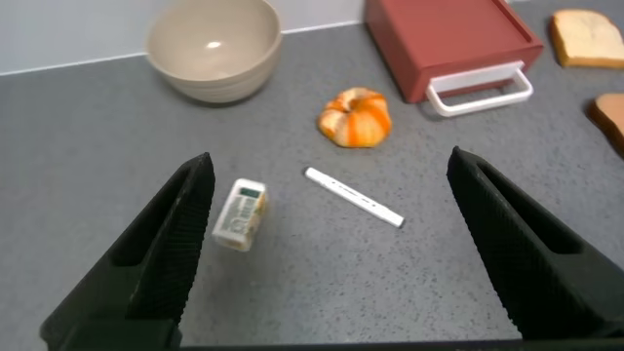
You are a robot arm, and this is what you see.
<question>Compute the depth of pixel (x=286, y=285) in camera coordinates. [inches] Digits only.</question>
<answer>14.8</answer>
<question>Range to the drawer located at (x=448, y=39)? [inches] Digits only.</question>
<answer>18.5</answer>
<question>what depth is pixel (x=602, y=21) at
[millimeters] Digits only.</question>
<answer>562</answer>
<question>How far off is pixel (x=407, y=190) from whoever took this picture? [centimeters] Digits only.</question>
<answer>43.4</answer>
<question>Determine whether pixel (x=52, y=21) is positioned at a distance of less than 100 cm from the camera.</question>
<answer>Yes.</answer>
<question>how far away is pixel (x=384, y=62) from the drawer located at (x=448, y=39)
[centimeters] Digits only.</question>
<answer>11.3</answer>
